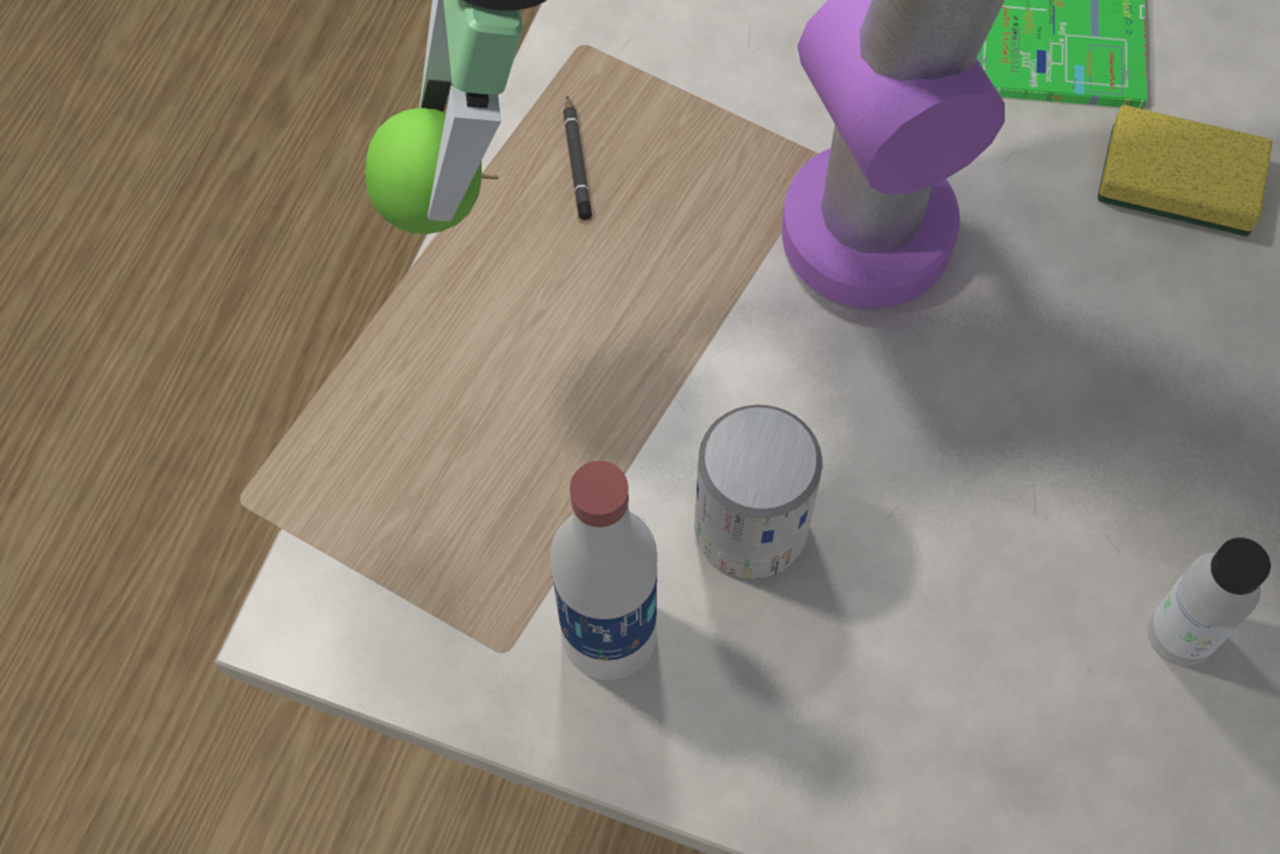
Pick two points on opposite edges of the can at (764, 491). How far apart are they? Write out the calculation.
True size ~ 7.1 cm
Edge pixels: (696, 488), (816, 495)
Size in pixels = sqrt((816 - 696)**2 + (495 - 488)**2) = 120 px
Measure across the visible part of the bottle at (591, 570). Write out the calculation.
True size ~ 5.7 cm
Edge pixels: (552, 570), (656, 570)
Size in pixels = 656 - 552 = 104 px
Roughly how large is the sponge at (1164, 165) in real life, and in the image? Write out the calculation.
True size ~ 11.1 cm
Edge pixels: (1107, 152), (1264, 189)
Size in pixels = sqrt((1264 - 1107)**2 + (189 - 152)**2) = 161 px
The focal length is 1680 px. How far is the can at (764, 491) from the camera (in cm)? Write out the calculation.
Depth = focal length * true size / size in pixels = 1680 * 7.1 / 120 = 99.4 cm
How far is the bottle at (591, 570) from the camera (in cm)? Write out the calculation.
Depth = focal length * true size / size in pixels = 1680 * 5.7 / 104 = 92.1 cm
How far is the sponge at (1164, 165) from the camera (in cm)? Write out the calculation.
Depth = focal length * true size / size in pixels = 1680 * 11.1 / 161 = 115.8 cm
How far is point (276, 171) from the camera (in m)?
2.272
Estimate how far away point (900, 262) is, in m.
1.142
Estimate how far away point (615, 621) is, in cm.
95.3
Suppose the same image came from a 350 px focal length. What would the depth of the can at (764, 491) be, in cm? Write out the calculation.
Depth = focal length * true size / size in pixels = 350 * 7.1 / 120 = 20.7 cm
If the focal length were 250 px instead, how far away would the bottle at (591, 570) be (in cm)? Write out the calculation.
Depth = focal length * true size / size in pixels = 250 * 5.7 / 104 = 13.7 cm
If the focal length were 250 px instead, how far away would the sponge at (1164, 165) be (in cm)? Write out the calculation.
Depth = focal length * true size / size in pixels = 250 * 11.1 / 161 = 17.2 cm
